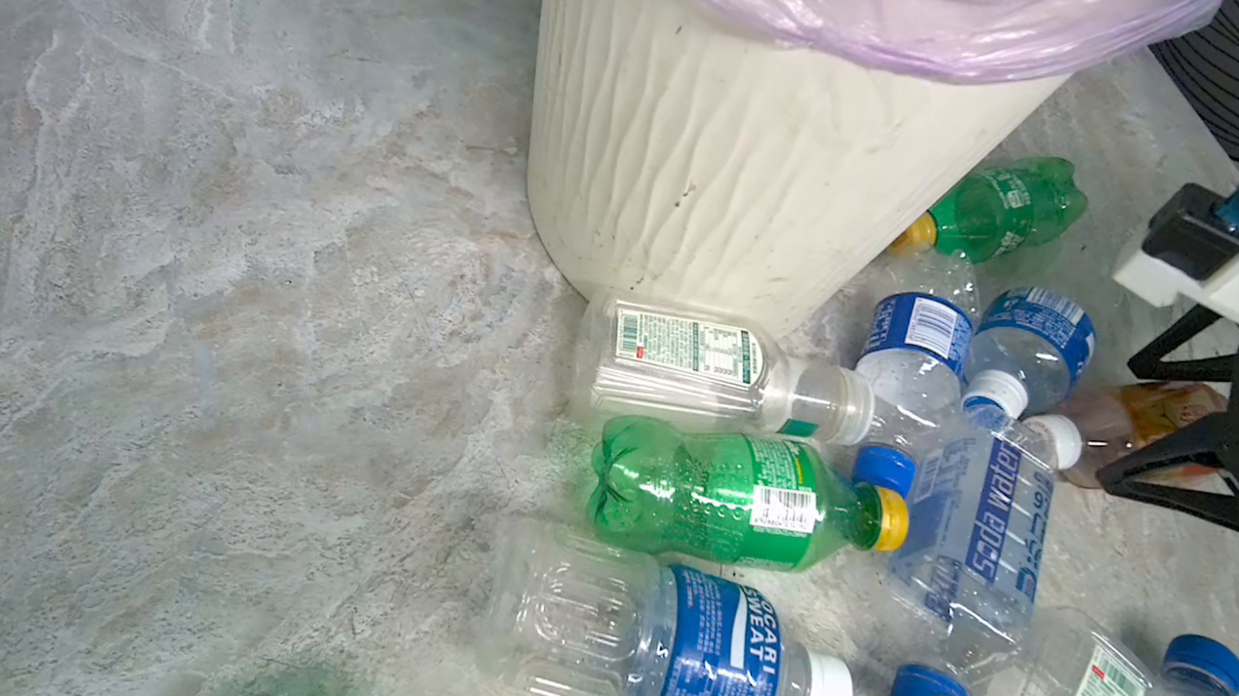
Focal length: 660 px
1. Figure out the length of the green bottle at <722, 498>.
~6.3 inches
